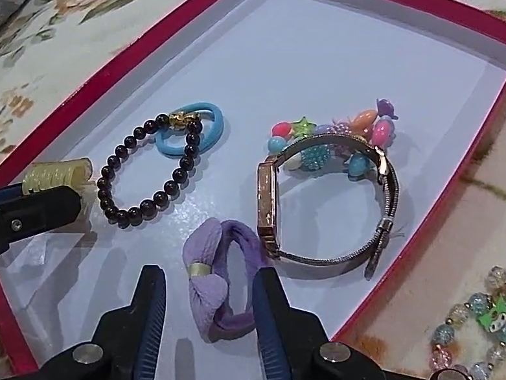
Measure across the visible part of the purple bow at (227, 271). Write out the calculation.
True span ≈ 4.9 cm
Edge pixels: (219, 221), (238, 337)
Span in pixels = √((238 - 219)² + (337 - 221)²) = 118 px
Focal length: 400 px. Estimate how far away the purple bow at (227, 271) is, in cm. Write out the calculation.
Distance = focal length · true span / span in pixels = 400 · 4.9 / 118 = 16.6 cm
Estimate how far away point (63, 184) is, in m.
0.205
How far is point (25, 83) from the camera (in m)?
0.406
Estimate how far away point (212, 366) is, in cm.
14.7
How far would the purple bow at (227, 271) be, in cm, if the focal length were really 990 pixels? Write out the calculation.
Distance = focal length · true span / span in pixels = 990 · 4.9 / 118 = 41.1 cm
